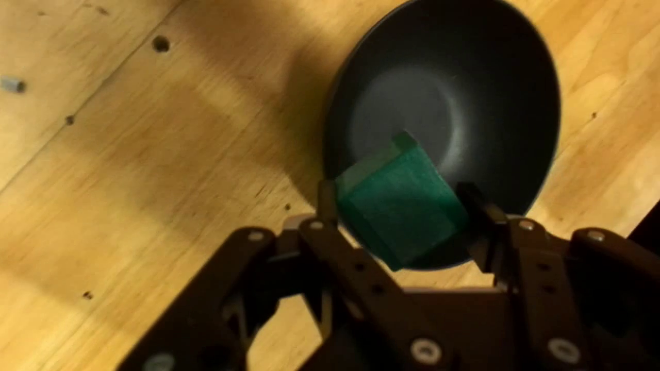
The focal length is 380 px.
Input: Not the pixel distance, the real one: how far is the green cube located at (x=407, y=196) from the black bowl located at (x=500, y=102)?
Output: About 13.6 cm
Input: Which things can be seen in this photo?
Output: A bowl, a block, a wooden surface, a small grey piece and the gripper's jaws are in view.
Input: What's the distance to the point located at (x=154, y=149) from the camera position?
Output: About 23.4 cm
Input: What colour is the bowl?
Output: The bowl is black.
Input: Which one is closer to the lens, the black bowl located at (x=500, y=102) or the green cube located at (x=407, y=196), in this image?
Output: The green cube
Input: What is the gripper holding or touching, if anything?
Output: A green block
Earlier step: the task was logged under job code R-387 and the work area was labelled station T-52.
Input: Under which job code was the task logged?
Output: R-387
